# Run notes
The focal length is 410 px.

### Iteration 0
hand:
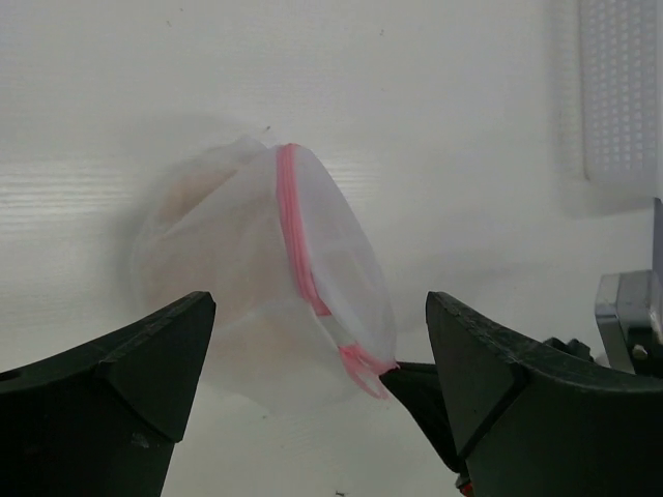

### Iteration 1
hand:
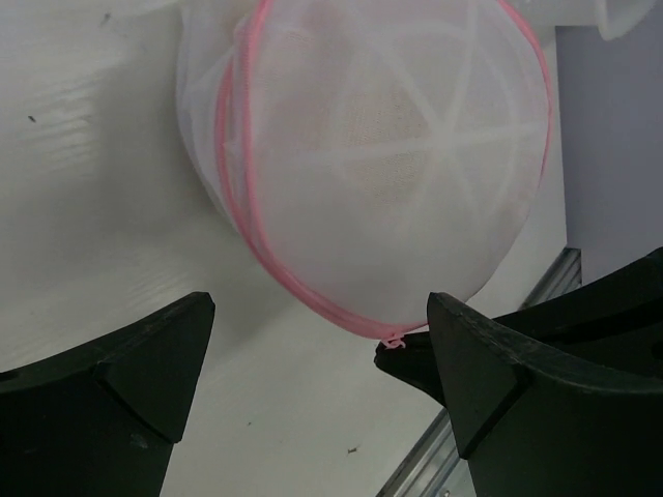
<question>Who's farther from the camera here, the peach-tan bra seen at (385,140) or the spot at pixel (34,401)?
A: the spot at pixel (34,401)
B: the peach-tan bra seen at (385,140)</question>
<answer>B</answer>
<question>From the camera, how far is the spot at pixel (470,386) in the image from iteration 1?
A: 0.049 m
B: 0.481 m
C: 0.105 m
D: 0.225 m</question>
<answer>C</answer>
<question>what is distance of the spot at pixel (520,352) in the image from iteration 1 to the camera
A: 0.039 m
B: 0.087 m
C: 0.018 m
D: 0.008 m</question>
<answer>B</answer>
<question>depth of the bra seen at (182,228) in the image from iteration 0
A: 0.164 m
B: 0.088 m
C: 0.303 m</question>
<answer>C</answer>
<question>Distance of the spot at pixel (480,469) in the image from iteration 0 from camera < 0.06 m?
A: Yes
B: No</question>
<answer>B</answer>
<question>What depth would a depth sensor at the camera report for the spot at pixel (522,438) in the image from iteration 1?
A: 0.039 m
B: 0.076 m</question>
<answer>B</answer>
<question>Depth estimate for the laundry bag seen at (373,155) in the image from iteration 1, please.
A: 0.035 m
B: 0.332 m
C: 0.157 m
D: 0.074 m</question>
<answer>C</answer>
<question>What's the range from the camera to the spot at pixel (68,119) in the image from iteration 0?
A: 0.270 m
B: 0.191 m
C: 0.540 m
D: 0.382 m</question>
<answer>A</answer>
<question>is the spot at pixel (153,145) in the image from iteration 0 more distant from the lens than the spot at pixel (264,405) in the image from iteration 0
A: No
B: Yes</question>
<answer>A</answer>
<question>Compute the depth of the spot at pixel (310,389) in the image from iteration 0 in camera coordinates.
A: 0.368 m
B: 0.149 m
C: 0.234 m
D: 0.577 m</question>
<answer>A</answer>
